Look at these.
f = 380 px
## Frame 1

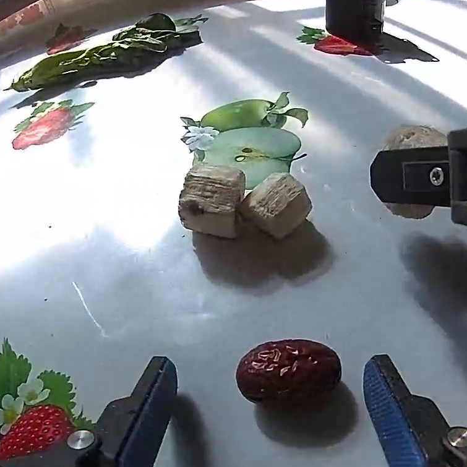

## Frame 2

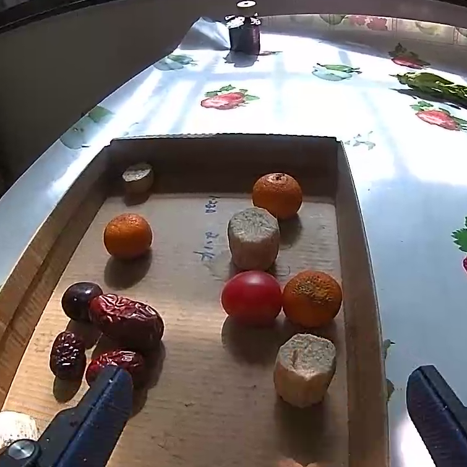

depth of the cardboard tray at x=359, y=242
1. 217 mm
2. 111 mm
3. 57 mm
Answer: 1
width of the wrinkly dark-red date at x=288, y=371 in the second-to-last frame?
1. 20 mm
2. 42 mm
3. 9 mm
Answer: 1
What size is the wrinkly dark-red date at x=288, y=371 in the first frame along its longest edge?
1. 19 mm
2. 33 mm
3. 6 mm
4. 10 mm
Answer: 2
